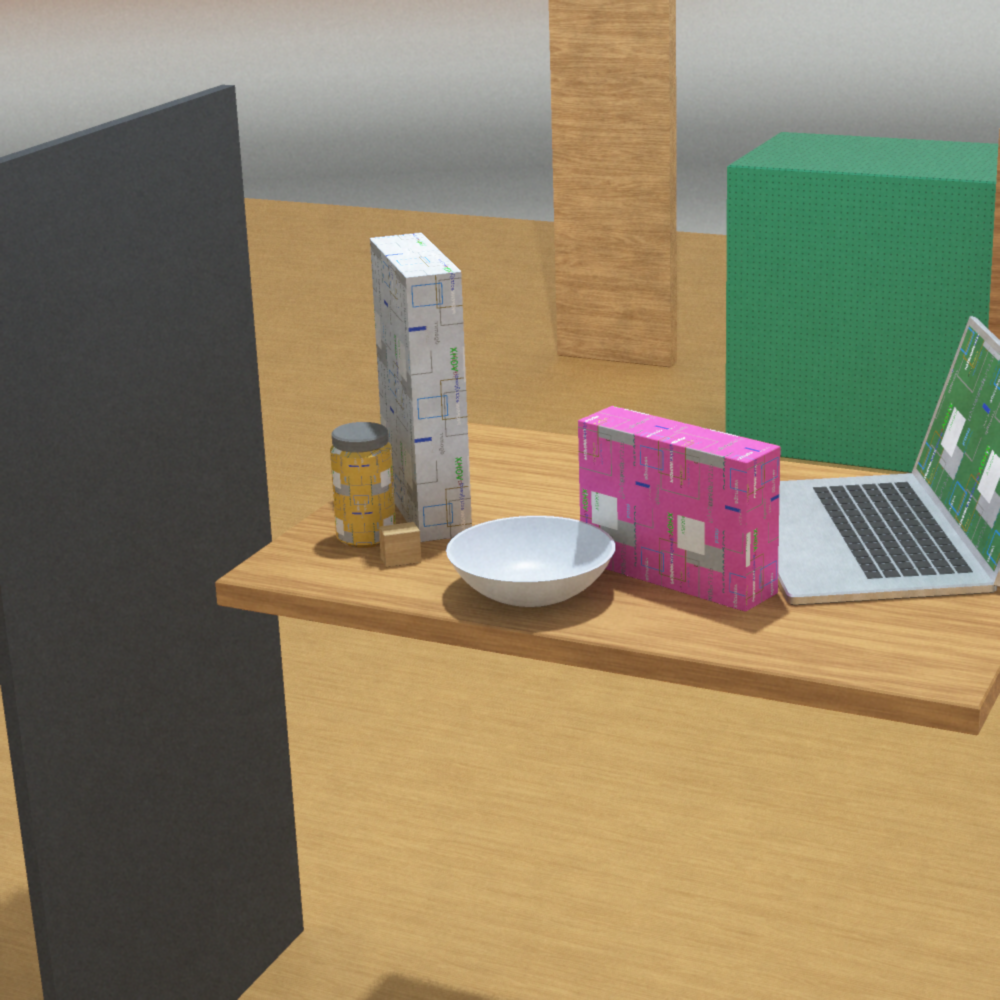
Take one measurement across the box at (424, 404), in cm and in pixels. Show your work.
Real span ≈ 34.7 cm
Edge pixels: (414, 234), (432, 540)
Apparent span = √((432 - 414)² + (540 - 234)²) = 307 px
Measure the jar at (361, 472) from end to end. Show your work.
Real span ≈ 13.8 cm
Edge pixels: (359, 422), (366, 547)
Apparent span = √((366 - 359)² + (547 - 422)²) = 125 px
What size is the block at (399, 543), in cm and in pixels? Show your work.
Real span ≈ 4.5 cm
Edge pixels: (397, 524), (403, 564)
Apparent span = √((403 - 397)² + (564 - 524)²) = 40 px
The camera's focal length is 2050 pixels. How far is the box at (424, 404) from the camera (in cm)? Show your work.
Depth = focal length · real span / apparent span = 2050 · 34.7 / 307 = 231.7 cm
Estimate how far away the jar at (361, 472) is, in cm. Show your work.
Depth = focal length · real span / apparent span = 2050 · 13.8 / 125 = 226.3 cm
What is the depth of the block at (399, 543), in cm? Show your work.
Depth = focal length · real span / apparent span = 2050 · 4.5 / 40 = 230.6 cm
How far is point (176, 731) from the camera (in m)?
2.707
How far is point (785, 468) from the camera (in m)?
2.459
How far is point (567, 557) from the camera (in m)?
2.188
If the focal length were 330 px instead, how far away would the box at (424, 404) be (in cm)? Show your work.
Depth = focal length · real span / apparent span = 330 · 34.7 / 307 = 37.3 cm
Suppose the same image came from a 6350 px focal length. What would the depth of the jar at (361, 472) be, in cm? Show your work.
Depth = focal length · real span / apparent span = 6350 · 13.8 / 125 = 701.0 cm
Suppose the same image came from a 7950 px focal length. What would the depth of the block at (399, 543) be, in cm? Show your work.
Depth = focal length · real span / apparent span = 7950 · 4.5 / 40 = 894.4 cm
